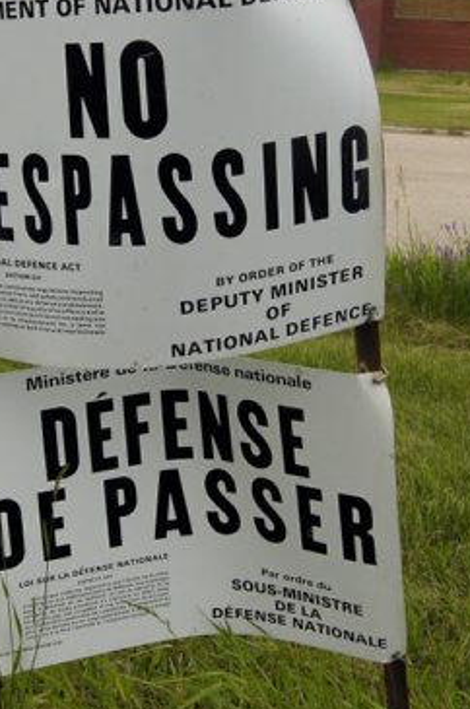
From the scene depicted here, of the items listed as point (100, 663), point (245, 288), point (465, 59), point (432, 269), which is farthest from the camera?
point (465, 59)

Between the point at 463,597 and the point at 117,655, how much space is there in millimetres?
886

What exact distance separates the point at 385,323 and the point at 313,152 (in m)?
4.48

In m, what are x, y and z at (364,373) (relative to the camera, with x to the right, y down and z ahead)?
(0.22, 0.03, 2.11)

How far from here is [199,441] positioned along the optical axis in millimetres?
2273

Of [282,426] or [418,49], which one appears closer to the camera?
[282,426]

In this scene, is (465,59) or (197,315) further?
(465,59)

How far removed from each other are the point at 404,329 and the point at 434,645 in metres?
3.55

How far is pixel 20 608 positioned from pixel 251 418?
54 cm

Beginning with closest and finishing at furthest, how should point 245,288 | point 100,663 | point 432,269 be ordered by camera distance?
point 245,288, point 100,663, point 432,269

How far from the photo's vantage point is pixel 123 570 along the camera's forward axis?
7.51ft

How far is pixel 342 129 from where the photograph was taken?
2.01 meters

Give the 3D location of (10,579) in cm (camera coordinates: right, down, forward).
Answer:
(-40, 40, 224)

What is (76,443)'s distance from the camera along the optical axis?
2241 mm

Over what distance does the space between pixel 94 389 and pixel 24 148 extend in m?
0.46

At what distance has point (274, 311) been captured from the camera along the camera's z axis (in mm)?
2050

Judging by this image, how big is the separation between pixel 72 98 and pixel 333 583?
3.15 ft

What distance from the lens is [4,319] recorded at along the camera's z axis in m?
2.10

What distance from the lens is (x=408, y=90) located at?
3274 centimetres

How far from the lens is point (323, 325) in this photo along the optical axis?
2.08 m

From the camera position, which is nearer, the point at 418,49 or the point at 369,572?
the point at 369,572

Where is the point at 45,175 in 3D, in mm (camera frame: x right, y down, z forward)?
(-311, -293, 2019)

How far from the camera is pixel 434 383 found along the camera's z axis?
5.08 m
